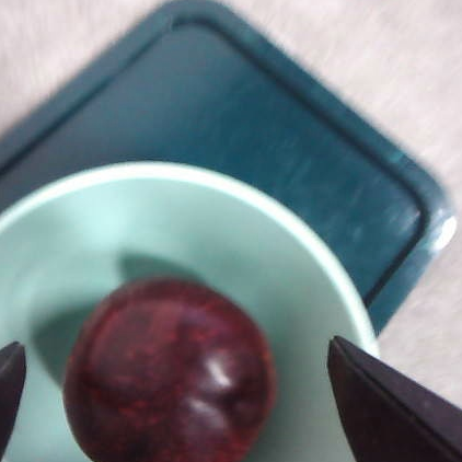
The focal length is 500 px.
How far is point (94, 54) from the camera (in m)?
0.225
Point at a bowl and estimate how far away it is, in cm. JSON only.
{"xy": [101, 228], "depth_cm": 17.4}
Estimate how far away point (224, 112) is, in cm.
22.1
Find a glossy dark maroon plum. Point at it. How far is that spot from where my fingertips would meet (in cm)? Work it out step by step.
Where the fingertips would meet: at (183, 353), depth ~ 12.3 cm
Glossy dark maroon plum: at (169, 383), depth ~ 13.0 cm
Forward = object depth - fingertip depth = 13.0 - 12.3 = 0.7 cm
Right of the fingertips ~ -0.4 cm
Down from the fingertips ~ 1.0 cm
Straight-line distance = sqrt(forward**2 + right**2 + down**2) = sqrt(0.7**2 + (-0.4)**2 + 1.0**2) = 1.3 cm
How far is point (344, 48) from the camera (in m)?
0.242
